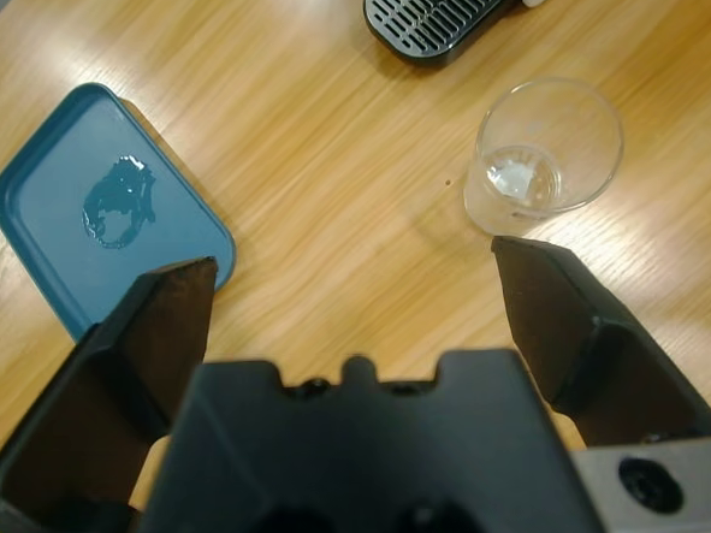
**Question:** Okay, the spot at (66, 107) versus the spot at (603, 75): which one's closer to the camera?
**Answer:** The spot at (603, 75), it seems.

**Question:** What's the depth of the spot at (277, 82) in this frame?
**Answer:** Somewhere near 30.9 cm.

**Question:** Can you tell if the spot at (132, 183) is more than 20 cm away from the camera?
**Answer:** yes

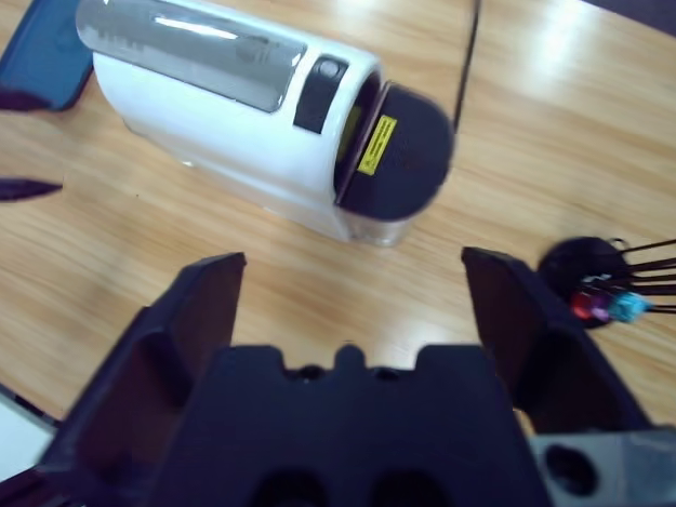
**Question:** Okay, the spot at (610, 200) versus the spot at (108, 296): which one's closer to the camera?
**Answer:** The spot at (610, 200), it seems.

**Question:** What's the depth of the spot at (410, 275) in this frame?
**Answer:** Somewhere near 39.8 cm.

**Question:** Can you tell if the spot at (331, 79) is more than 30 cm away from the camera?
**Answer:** no

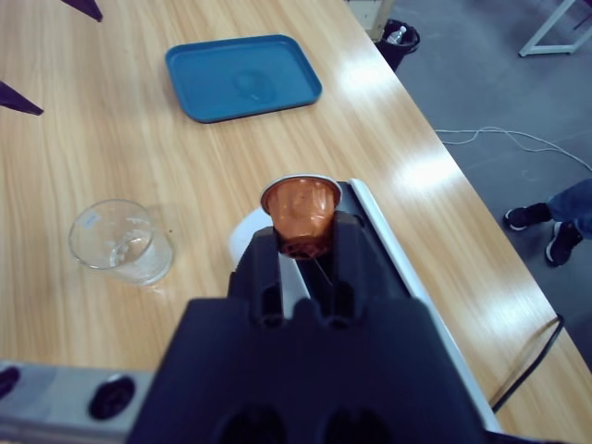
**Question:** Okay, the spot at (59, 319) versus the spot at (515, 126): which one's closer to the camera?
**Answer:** The spot at (59, 319), it seems.

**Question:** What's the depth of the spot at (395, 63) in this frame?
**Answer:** Somewhere near 146.9 cm.

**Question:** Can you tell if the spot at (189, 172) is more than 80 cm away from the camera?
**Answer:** no

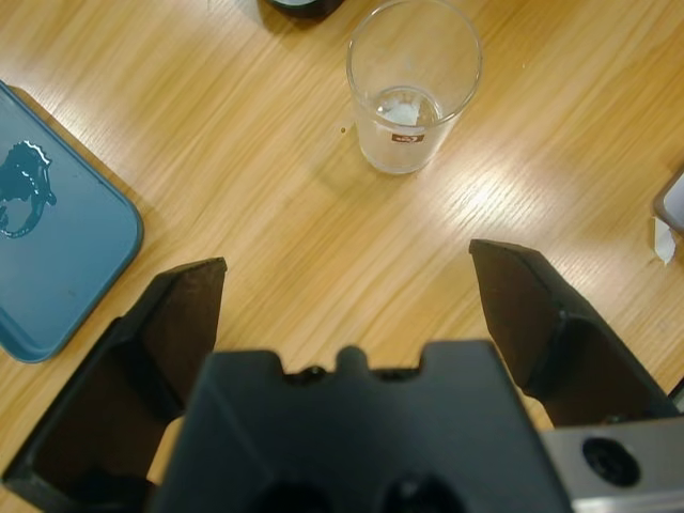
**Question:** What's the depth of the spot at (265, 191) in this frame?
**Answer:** Somewhere near 25.9 cm.

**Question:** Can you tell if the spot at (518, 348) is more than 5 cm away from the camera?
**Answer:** yes

